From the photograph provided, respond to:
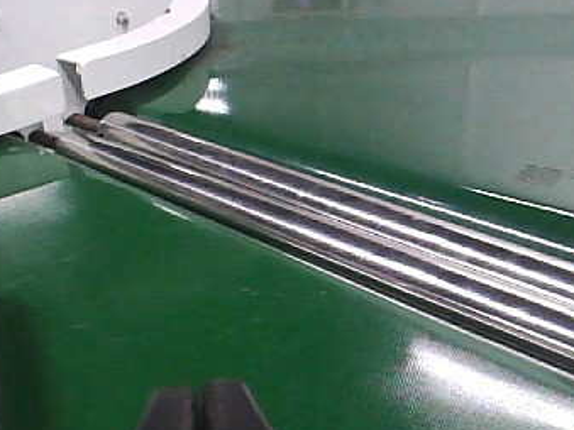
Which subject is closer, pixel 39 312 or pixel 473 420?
pixel 473 420

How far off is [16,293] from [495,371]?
24.1 centimetres

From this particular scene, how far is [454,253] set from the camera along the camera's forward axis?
47.3cm

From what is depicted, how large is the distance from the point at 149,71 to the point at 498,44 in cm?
33.3

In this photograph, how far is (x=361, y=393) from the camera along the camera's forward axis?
1.170 ft

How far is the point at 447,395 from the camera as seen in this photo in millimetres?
356

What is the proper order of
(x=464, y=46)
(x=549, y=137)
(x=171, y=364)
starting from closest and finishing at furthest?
(x=171, y=364)
(x=549, y=137)
(x=464, y=46)

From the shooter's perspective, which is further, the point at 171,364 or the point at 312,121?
the point at 312,121

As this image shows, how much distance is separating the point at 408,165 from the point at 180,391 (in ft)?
1.550

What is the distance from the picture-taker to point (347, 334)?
39.5 centimetres

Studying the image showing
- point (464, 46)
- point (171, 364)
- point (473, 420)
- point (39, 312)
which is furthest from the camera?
point (464, 46)

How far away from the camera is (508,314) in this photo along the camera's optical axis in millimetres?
422

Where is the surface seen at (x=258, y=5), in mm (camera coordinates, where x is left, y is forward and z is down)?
(35, 1009, -250)

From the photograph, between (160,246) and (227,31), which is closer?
(160,246)

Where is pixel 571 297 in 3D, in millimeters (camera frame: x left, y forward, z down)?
(-139, 434, 41)

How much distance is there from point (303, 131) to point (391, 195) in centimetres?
12.4

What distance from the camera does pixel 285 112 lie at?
26.73 inches

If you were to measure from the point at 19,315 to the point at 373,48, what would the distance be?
0.514 metres

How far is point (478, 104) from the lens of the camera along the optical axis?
2.241ft

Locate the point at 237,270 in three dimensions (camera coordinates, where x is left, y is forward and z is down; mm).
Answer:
(26, 451, 30)

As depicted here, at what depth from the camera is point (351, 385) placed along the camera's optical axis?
36.2 cm

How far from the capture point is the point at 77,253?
471 millimetres

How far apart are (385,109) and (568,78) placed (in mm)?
163
